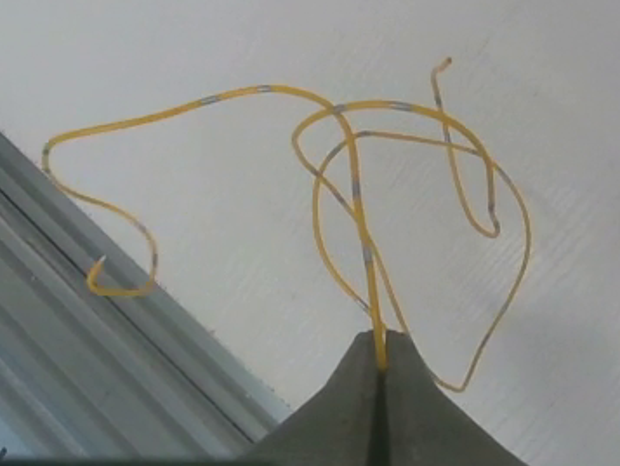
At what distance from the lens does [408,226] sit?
1.049ft

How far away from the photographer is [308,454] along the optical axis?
8.1 cm

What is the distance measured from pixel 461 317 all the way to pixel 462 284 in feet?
0.050

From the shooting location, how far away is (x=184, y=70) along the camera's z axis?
1.231 feet

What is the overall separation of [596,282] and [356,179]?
0.122 meters

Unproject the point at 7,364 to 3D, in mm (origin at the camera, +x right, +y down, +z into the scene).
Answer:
(-176, 78, 413)

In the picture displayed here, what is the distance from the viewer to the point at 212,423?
35.6cm

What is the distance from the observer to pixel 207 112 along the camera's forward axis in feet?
1.208

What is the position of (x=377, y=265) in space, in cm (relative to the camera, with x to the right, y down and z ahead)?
(3.3, 1.6, 32.4)

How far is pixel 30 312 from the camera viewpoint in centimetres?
40.9

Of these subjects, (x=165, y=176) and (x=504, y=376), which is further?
(x=165, y=176)

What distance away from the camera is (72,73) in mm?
406

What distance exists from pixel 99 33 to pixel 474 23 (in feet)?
0.694

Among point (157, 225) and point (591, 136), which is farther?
point (157, 225)

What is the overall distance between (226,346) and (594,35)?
23.2cm

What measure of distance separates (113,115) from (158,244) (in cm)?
7.8

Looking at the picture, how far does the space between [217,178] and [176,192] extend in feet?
0.086

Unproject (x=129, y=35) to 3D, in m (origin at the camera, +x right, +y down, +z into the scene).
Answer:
(-0.098, -0.108, 0.391)

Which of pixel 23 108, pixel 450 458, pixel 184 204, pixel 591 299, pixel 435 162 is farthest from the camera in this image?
pixel 23 108

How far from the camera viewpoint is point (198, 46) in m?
0.373

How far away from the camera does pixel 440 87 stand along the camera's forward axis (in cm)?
31.8

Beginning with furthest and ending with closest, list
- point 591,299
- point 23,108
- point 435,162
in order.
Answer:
point 23,108
point 435,162
point 591,299
